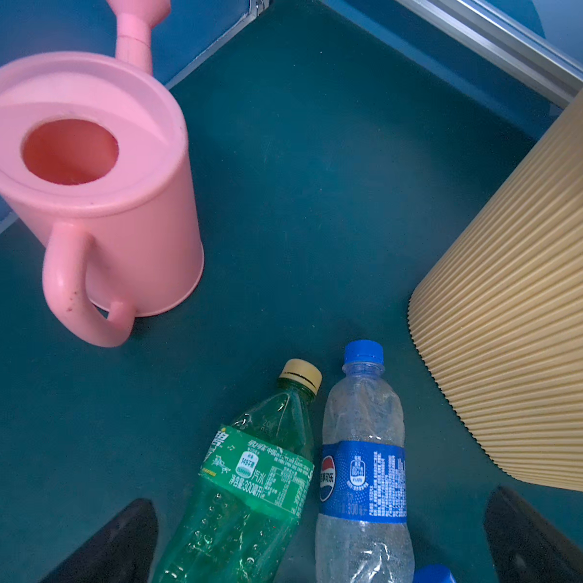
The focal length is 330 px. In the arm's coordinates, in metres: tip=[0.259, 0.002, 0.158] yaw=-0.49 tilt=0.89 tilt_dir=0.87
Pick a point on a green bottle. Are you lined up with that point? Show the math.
Green bottle: at (236, 531)
Where the gripper would land if it went straight down: (265, 486)
Gap right in the picture ≈ -0.015 m
Gap up in the picture ≈ -0.021 m
Picture right, in the arm's axes = (cos(yaw), sin(yaw)) = (cos(-0.49), sin(-0.49)) = (0.882, -0.471)
Picture up, in the arm's axes = (-sin(yaw), cos(yaw)) = (0.471, 0.882)
Move = gap right × picture right + gap up × picture up = -0.015 × (0.882, -0.471) + (-0.021) × (0.471, 0.882) = (-0.023, -0.011) m
New position = tip + move = (0.259, 0.002) + (-0.023, -0.011) = (0.236, -0.009) m
Length of the move = √((-0.023)² + (-0.011)²) = 0.025 m
Lined up (within 0.02 m)? 0.025 ≥ 0.02, so no
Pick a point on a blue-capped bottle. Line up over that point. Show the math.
Blue-capped bottle: at (362, 535)
Where the gripper would land if it went straight down: (265, 486)
Gap right in the picture ≈ 0.055 m
Gap up in the picture ≈ -0.025 m
Picture right, in the arm's axes = (cos(yaw), sin(yaw)) = (cos(-0.49), sin(-0.49)) = (0.882, -0.471)
Picture up, in the arm's axes = (-sin(yaw), cos(yaw)) = (0.471, 0.882)
Move = gap right × picture right + gap up × picture up = 0.055 × (0.882, -0.471) + (-0.025) × (0.471, 0.882) = (0.037, -0.048) m
New position = tip + move = (0.259, 0.002) + (0.037, -0.048) = (0.296, -0.046) m
Length of the move = √(0.037² + (-0.048)²) = 0.061 m
Lined up before the move (within 0.02 m)? 0.061 ≥ 0.02, so no
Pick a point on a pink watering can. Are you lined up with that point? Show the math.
Pink watering can: at (74, 126)
Where the gripper would land if it went straight down: (265, 486)
Gap right in the picture ≈ -0.109 m
Gap up in the picture ≈ 0.154 m
Picture right, in the arm's axes = (cos(yaw), sin(yaw)) = (cos(-0.49), sin(-0.49)) = (0.882, -0.471)
Picture up, in the arm's axes = (-sin(yaw), cos(yaw)) = (0.471, 0.882)
Move = gap right × picture right + gap up × picture up = -0.109 × (0.882, -0.471) + 0.154 × (0.471, 0.882) = (-0.024, 0.187) m
New position = tip + move = (0.259, 0.002) + (-0.024, 0.187) = (0.235, 0.189) m
Length of the move = √((-0.024)² + 0.187²) = 0.189 m
Lined up (within 0.02 m)? 0.189 ≥ 0.02, so no
